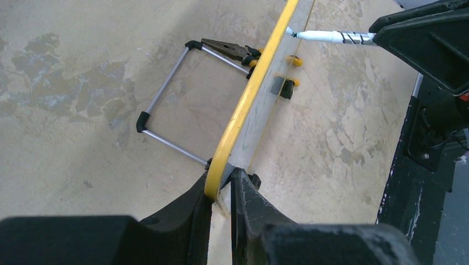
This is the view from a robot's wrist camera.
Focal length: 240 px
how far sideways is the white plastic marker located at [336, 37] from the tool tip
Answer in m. Right by 0.09 metres.
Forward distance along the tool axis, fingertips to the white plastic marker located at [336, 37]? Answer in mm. 105 millimetres.
